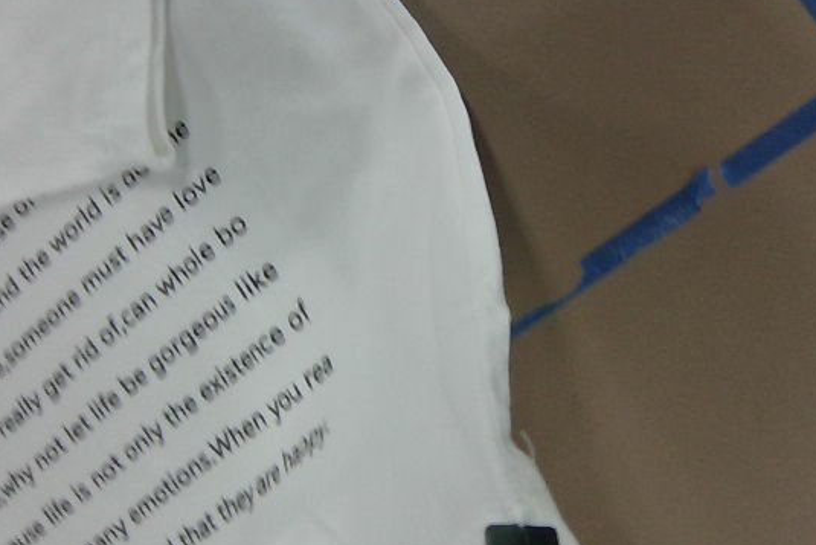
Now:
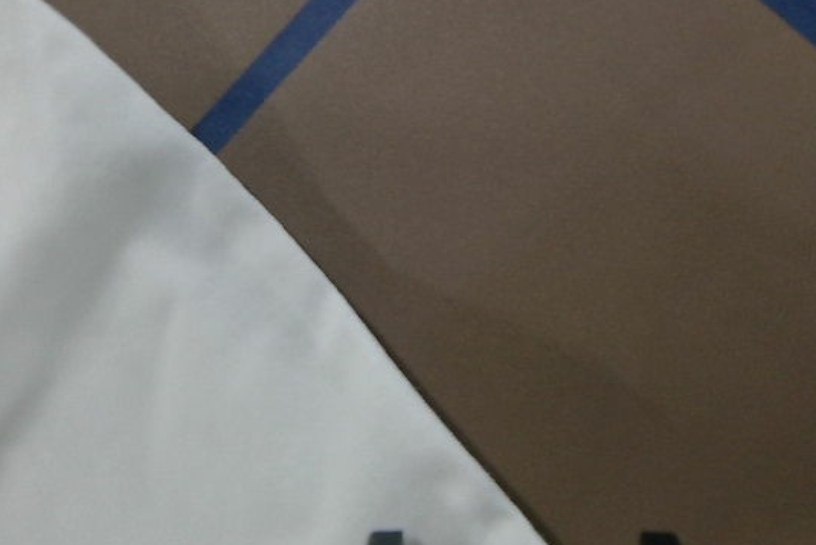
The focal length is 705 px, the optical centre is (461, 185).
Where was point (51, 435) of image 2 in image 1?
out of view
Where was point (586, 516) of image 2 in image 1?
out of view
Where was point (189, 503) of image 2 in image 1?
out of view
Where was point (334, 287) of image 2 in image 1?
out of view
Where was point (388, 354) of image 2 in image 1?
out of view
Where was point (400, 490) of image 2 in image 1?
out of view
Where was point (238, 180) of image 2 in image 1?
out of view
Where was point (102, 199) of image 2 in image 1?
out of view
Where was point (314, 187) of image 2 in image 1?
out of view
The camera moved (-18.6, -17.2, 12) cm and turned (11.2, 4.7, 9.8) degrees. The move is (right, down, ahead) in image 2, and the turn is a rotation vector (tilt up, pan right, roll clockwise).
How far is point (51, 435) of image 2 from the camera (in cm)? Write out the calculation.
Match in image 1: out of view, so can't triangulate
Depth ~ 19.0 cm
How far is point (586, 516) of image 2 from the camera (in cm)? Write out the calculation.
Match in image 1: out of view, so can't triangulate
Depth ~ 17.2 cm
